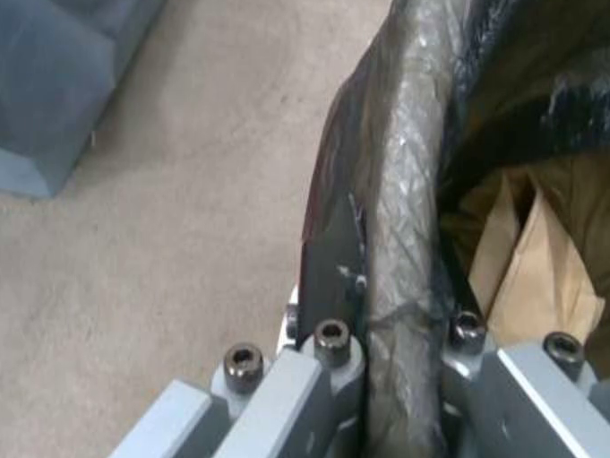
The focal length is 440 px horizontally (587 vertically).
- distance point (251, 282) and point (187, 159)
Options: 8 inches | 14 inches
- 8 inches
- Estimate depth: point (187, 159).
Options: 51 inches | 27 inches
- 27 inches
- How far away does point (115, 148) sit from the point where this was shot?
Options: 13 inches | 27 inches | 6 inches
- 27 inches
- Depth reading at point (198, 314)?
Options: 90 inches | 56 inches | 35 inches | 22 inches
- 22 inches
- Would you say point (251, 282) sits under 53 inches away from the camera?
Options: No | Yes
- Yes
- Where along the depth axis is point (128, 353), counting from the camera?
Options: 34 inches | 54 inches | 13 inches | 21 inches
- 21 inches
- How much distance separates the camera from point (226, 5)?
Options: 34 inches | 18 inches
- 34 inches
